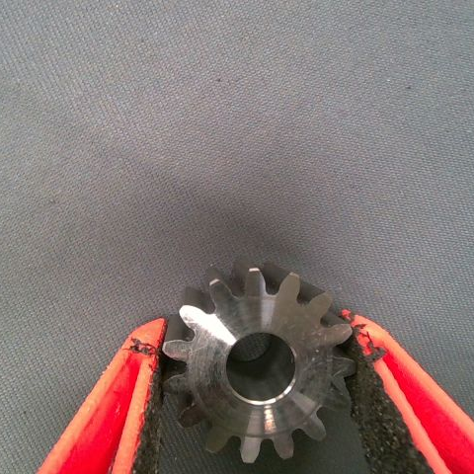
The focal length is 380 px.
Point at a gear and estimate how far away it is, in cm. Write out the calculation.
Position in the image: (259, 392)
Edge pixels: (162, 348), (343, 381)
Size in the image = sqrt((343 - 162)**2 + (381 - 348)**2) = 184 px
True size ~ 4.0 cm
Distance from the camera = focal length * true size / size in the image = 380 * 4.0 / 184 = 8.3 cm
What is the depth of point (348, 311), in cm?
9.8
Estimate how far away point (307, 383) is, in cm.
7.9
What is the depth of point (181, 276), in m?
0.101
